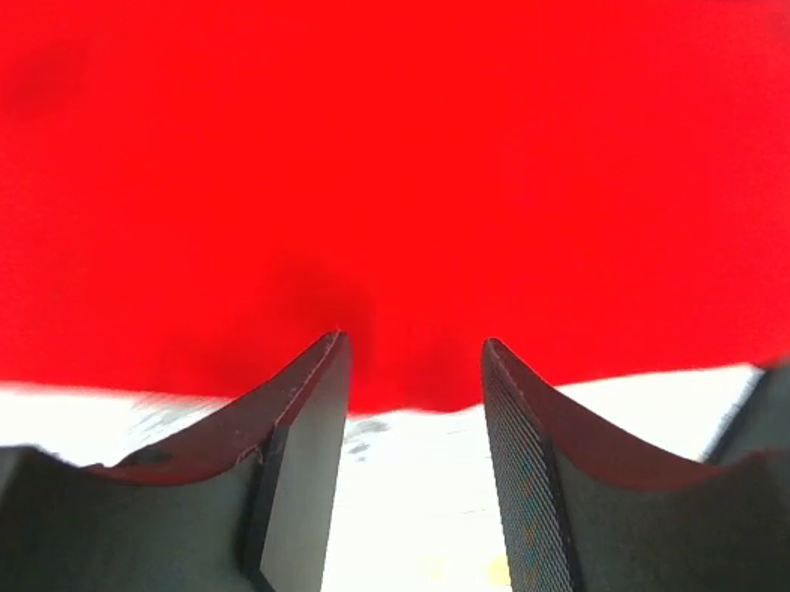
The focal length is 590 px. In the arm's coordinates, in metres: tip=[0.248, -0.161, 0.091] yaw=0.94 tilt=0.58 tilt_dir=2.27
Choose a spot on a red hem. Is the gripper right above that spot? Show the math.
Red hem: at (413, 287)
Where the gripper would land: (383, 263)
Error right in the image ~ 0.011 m
Error up in the image ~ -0.010 m
Image right, in the arm's axes = (cos(yaw), sin(yaw)) = (cos(0.94), sin(0.94)) = (0.590, 0.808)
Image up, in the arm's axes = (-sin(yaw), cos(yaw)) = (-0.808, 0.590)
Move = error right * image right + error up * image up = 0.011 * (0.590, 0.808) + (-0.010) * (-0.808, 0.590) = (0.015, 0.003) m
Goal = tip + move = (0.248, -0.161) + (0.015, 0.003) = (0.263, -0.158) m
Distance to move = sqrt(0.015**2 + 0.003**2) = 0.015 m
Lined up (within 0.02 m)? 0.015 < 0.02, so yes
